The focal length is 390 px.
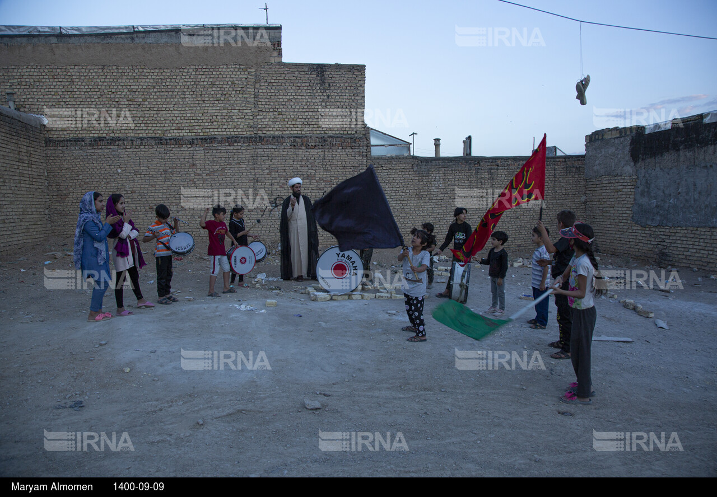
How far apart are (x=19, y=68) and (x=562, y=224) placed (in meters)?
15.5

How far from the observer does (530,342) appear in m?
5.58

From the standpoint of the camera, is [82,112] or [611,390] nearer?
[611,390]

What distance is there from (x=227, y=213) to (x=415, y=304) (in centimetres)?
855

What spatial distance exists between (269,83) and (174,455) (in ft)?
39.2

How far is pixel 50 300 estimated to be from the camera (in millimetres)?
7418

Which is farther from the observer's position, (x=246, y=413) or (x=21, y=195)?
(x=21, y=195)

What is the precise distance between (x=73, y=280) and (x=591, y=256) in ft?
34.2

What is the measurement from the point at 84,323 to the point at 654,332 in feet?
28.5

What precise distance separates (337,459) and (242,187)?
10.8 metres

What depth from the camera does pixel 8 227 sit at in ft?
34.1

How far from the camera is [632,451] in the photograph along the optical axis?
3158mm

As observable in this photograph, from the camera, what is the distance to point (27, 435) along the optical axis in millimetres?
3189

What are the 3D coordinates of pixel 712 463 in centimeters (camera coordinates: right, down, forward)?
(272, 165, 302)

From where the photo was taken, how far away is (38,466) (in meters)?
2.83

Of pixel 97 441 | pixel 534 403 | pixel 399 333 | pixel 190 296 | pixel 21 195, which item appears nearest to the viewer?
pixel 97 441

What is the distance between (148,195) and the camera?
40.4 feet

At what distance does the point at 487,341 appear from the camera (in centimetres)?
561

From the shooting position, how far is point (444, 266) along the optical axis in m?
12.3

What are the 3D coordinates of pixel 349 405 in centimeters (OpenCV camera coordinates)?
(-9, 153, 381)

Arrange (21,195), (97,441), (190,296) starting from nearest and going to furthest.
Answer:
(97,441) → (190,296) → (21,195)

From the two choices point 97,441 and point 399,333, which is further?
point 399,333

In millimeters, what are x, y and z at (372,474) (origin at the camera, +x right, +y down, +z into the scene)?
(103, 1629, 2822)
